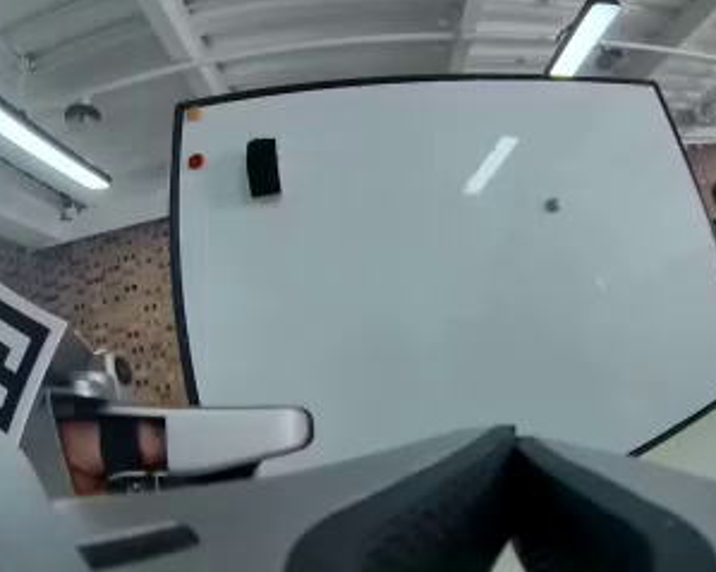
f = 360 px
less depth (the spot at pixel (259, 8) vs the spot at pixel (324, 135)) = The spot at pixel (324, 135).
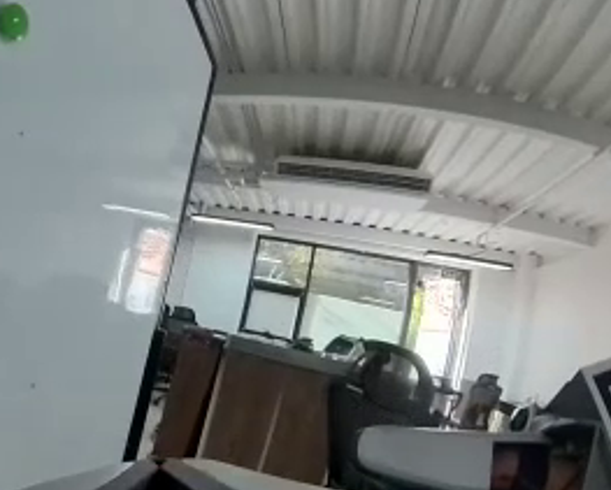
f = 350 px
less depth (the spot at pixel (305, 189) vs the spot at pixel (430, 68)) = The spot at pixel (430, 68).
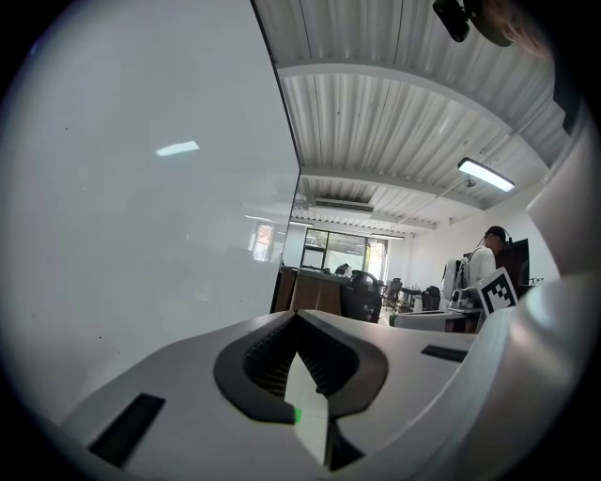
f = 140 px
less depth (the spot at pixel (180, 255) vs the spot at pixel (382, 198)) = The spot at pixel (180, 255).
